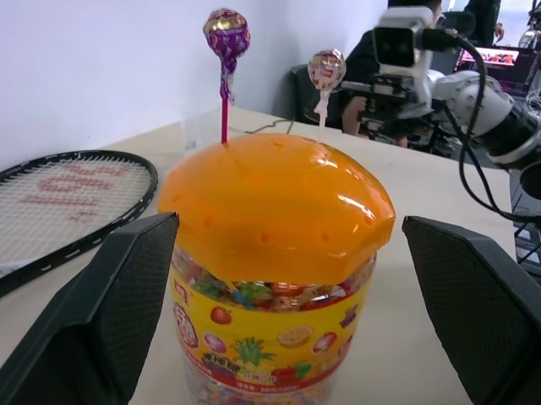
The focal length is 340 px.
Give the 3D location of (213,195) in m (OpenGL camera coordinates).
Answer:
(-0.026, 0.004, -0.162)

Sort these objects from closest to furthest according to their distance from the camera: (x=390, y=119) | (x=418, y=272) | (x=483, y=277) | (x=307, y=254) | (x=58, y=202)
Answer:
(x=483, y=277), (x=418, y=272), (x=307, y=254), (x=390, y=119), (x=58, y=202)

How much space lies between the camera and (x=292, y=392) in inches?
7.95

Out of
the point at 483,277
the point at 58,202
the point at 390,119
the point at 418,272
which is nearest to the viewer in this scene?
the point at 483,277

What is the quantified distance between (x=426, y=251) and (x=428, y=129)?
0.274 m

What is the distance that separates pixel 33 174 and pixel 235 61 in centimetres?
52.1

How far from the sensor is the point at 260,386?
0.197m

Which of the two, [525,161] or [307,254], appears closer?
[307,254]

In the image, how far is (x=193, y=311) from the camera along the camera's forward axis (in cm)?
18.5

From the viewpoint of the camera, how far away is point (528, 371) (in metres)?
0.057

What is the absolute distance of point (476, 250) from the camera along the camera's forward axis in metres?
0.071

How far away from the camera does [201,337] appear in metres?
0.193

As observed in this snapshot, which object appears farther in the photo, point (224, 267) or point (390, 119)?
point (390, 119)

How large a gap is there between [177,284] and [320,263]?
0.087 m

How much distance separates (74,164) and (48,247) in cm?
24.1

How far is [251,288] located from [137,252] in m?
0.098

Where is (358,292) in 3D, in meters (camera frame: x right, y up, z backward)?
(0.049, -0.048, -0.180)

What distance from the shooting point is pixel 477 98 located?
329 millimetres

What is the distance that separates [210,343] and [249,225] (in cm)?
8.6

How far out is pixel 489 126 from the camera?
34.6 cm

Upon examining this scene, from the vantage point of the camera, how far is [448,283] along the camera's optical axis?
3.07 inches

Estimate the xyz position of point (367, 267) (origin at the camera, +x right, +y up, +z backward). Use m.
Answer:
(0.054, -0.035, -0.181)

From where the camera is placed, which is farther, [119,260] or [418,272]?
[418,272]
